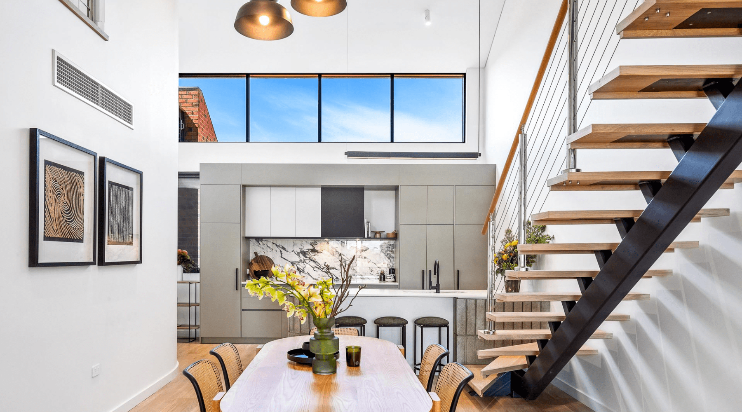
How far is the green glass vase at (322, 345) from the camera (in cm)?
264.5
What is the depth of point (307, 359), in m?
2.869
